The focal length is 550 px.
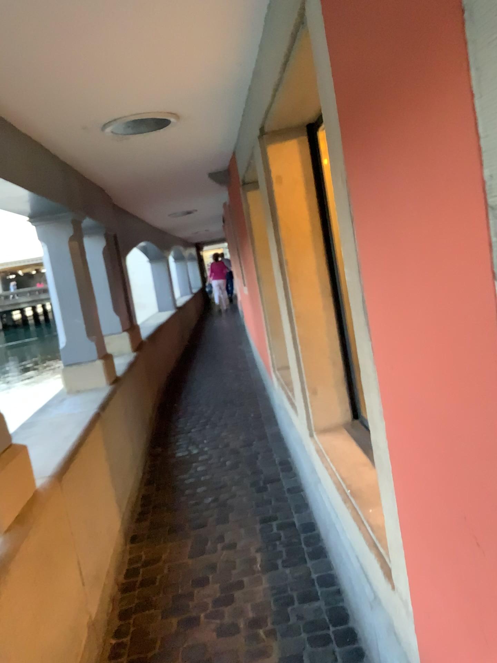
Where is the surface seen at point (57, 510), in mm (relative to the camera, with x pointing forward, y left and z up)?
(1940, 667, -651)

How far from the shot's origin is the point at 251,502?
10.4 ft

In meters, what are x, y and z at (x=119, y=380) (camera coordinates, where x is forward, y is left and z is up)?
(3.97, 0.92, -0.41)

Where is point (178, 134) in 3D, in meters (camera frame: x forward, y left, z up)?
(2.97, 0.37, 1.02)

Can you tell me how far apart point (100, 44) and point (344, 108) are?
986mm

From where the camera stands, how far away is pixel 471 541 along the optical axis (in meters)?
0.78

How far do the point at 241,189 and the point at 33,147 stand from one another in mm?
1796

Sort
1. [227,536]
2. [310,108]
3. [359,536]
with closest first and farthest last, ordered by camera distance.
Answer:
[359,536] → [310,108] → [227,536]

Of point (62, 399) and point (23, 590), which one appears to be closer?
point (23, 590)

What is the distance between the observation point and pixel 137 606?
7.79 feet

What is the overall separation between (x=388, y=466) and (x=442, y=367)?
19.2 inches

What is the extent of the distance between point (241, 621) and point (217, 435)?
2.39 metres

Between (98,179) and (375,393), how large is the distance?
3.19 metres

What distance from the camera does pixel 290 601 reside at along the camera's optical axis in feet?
7.31

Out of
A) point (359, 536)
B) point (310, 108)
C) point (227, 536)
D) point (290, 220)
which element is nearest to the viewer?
point (359, 536)

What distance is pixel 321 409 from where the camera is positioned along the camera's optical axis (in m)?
2.54

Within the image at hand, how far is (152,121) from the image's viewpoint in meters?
2.64

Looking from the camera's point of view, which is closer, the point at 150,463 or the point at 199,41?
the point at 199,41

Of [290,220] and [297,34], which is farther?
[290,220]

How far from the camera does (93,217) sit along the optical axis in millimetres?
3986

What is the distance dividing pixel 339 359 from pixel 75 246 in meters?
1.92

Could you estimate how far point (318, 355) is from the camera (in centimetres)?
253

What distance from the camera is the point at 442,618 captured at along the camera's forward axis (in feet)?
3.21
